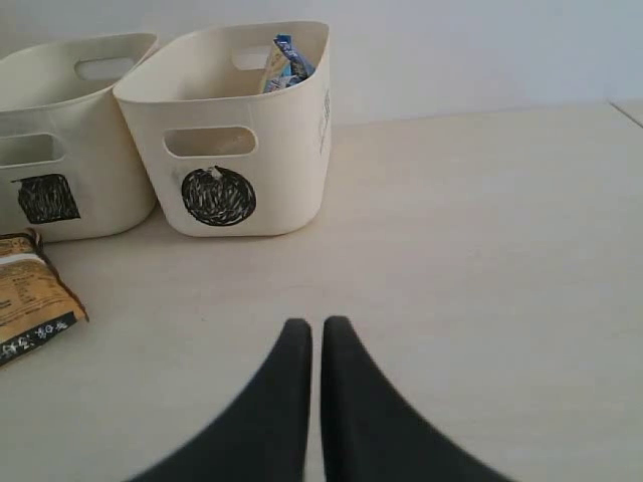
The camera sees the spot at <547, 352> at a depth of 33.3 centimetres.
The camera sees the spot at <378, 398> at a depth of 8.2 centimetres.
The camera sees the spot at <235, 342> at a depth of 37.0 centimetres.
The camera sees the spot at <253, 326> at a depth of 38.2 centimetres.
